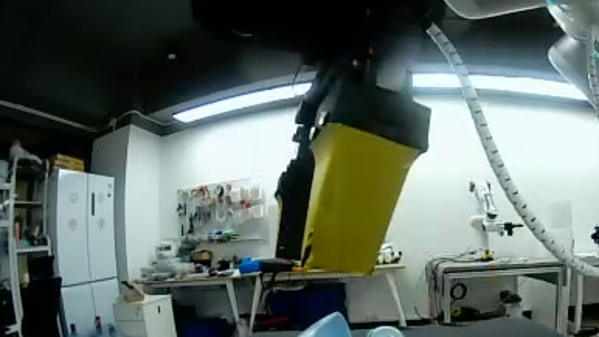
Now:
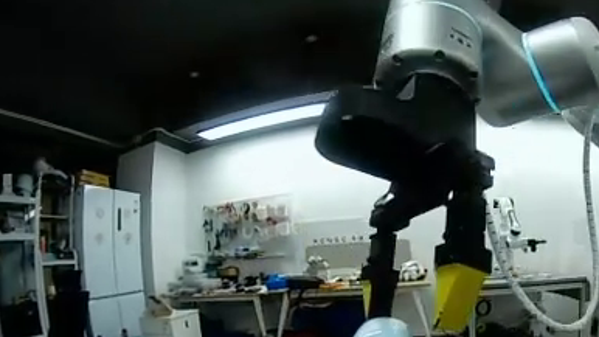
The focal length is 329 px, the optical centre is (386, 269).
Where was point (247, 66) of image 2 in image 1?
[224, 47]
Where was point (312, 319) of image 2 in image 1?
[285, 302]
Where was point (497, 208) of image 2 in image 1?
[473, 192]
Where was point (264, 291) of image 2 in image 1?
[237, 274]
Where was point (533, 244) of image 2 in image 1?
[509, 228]
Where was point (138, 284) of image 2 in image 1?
[112, 271]
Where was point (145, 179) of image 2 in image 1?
[119, 163]
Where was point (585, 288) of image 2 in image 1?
[562, 272]
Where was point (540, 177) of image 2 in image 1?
[518, 162]
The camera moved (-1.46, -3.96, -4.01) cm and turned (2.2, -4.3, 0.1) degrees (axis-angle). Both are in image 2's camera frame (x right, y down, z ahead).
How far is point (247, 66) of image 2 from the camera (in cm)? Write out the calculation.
Same point in image 1: (224, 47)
Lens distortion: too large to triangulate
Estimated depth ≈ 286.2 cm
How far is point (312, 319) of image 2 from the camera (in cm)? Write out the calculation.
Same point in image 1: (285, 302)
Lens distortion: small
With the camera's turn undone = (285, 302) rotated by (-2.2, 4.3, -0.1) degrees = (311, 314)
Disparity in y = 314 - 319 = -5 px, too small to triangulate
Estimated depth ≈ 293.6 cm
